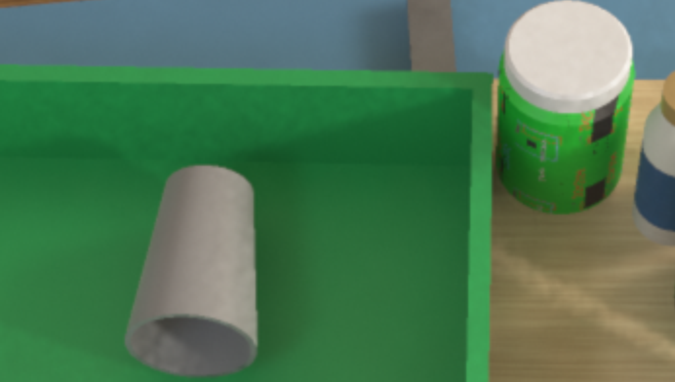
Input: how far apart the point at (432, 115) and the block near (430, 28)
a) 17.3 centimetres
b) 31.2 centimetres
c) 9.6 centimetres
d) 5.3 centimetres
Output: c) 9.6 centimetres
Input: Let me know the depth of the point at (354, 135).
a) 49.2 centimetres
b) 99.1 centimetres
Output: b) 99.1 centimetres
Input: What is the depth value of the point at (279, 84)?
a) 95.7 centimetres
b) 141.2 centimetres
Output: a) 95.7 centimetres
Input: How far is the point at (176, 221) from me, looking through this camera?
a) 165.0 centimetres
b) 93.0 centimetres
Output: b) 93.0 centimetres
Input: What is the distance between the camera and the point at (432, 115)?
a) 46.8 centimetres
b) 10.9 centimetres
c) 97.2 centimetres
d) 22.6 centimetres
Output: c) 97.2 centimetres
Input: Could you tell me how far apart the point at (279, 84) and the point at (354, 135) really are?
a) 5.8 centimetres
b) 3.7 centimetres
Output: a) 5.8 centimetres
